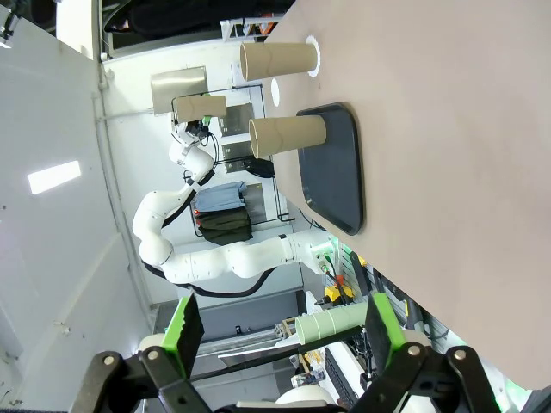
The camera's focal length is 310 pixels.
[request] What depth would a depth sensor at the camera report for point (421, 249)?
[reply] approx. 0.41 m
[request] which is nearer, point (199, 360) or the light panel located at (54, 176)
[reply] the light panel located at (54, 176)
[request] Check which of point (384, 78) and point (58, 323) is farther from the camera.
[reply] point (58, 323)
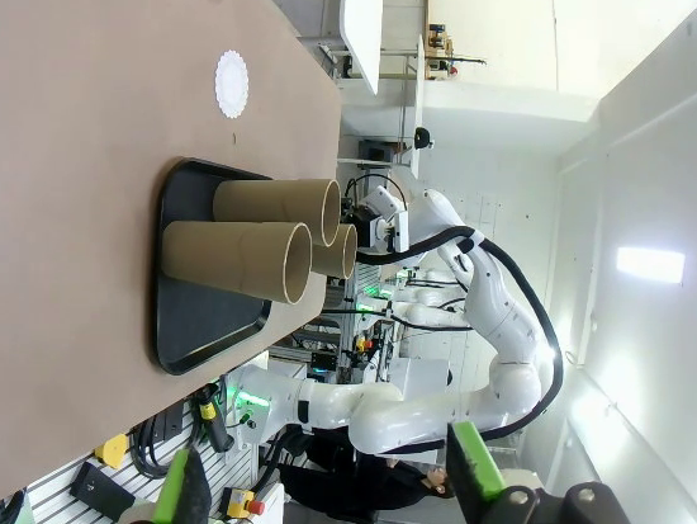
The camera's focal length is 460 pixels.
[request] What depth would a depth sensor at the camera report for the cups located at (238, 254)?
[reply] approx. 0.45 m
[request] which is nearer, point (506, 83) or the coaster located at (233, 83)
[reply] the coaster located at (233, 83)
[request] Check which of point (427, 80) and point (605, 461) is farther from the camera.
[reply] point (427, 80)
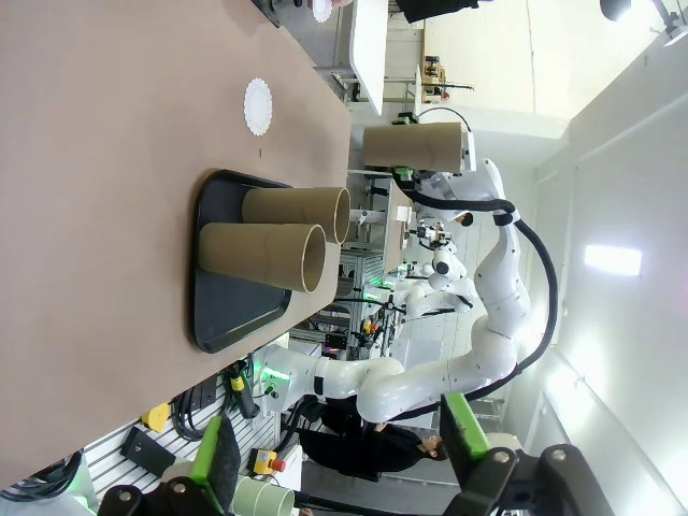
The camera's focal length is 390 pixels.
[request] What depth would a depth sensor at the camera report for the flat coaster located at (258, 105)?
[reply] approx. 0.63 m
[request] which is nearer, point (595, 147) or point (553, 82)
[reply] point (595, 147)
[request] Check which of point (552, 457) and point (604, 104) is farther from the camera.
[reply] point (604, 104)
